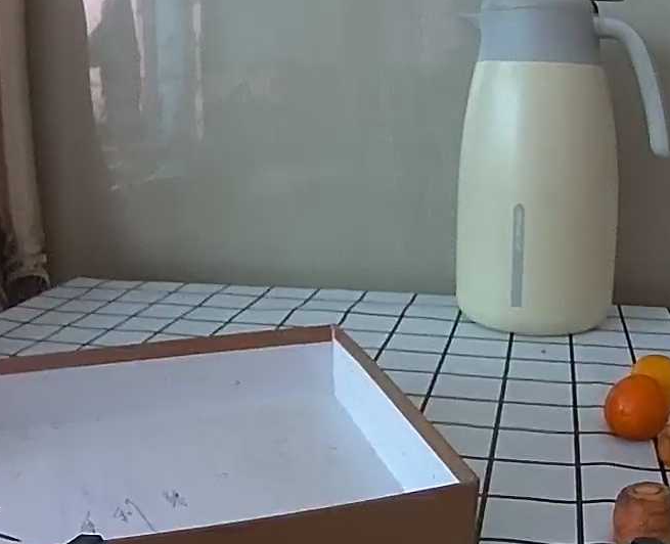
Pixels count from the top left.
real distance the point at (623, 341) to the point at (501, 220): 14cm.
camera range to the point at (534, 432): 43cm.
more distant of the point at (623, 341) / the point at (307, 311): The point at (307, 311).
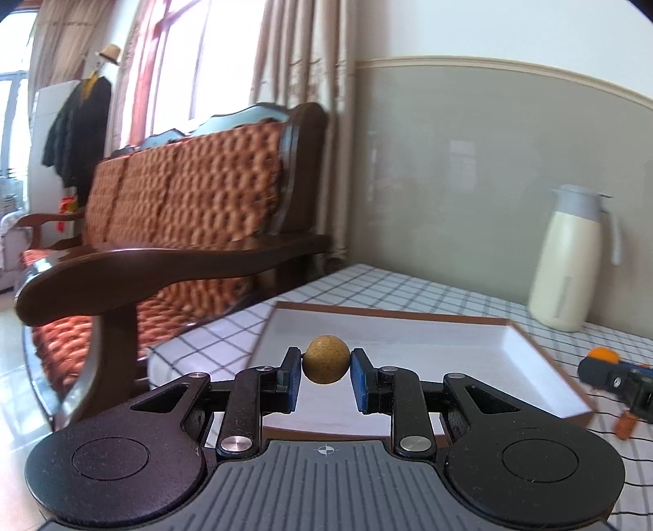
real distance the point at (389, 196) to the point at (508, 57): 50cm.
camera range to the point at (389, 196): 73cm.
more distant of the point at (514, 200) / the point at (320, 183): The point at (320, 183).
